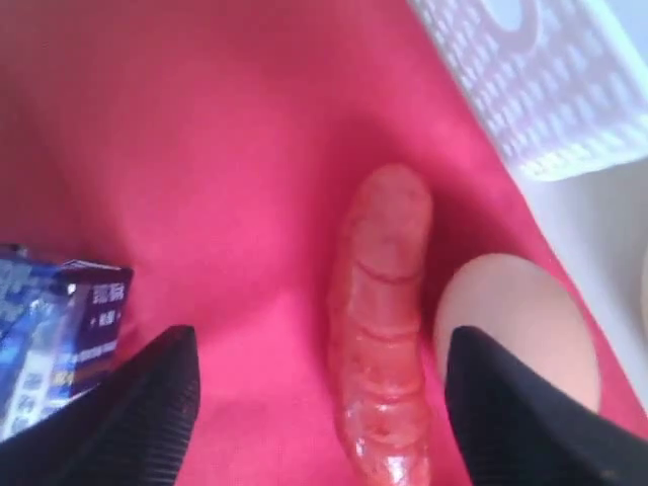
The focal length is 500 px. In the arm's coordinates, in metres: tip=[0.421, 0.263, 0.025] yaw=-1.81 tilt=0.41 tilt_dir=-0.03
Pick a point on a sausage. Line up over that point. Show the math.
Sausage: pixel (384, 324)
Spot straight below the gripper: (332, 344)
Gap right in the picture ≈ 0.014 m
Gap up in the picture ≈ 0.006 m
Picture right, in the arm's axes = (cos(yaw), sin(yaw)) = (cos(-1.81), sin(-1.81)) = (-0.237, -0.972)
Picture up, in the arm's axes = (-sin(yaw), cos(yaw)) = (0.972, -0.237)
Move = gap right * picture right + gap up * picture up = 0.014 * (-0.237, -0.972) + 0.006 * (0.972, -0.237) = (0.003, -0.015) m
Target = tip + move = (0.421, 0.263) + (0.003, -0.015) = (0.424, 0.248) m
Length of the move = sqrt(0.003^2 + (-0.015)^2) = 0.015 m
Lined up before the move (within 0.02 m)? 0.015 < 0.02, so yes
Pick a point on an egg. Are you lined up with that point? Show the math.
Egg: pixel (516, 324)
Spot straight below the gripper: (332, 344)
Gap right in the picture ≈ 0.047 m
Gap up in the picture ≈ 0.009 m
Picture right, in the arm's axes = (cos(yaw), sin(yaw)) = (cos(-1.81), sin(-1.81)) = (-0.237, -0.972)
Picture up, in the arm's axes = (-sin(yaw), cos(yaw)) = (0.972, -0.237)
Move = gap right * picture right + gap up * picture up = 0.047 * (-0.237, -0.972) + 0.009 * (0.972, -0.237) = (-0.002, -0.048) m
Target = tip + move = (0.421, 0.263) + (-0.002, -0.048) = (0.419, 0.215) m
Length of the move = sqrt((-0.002)^2 + (-0.048)^2) = 0.048 m
Lined up (within 0.02 m)? 0.048 >= 0.02, so no
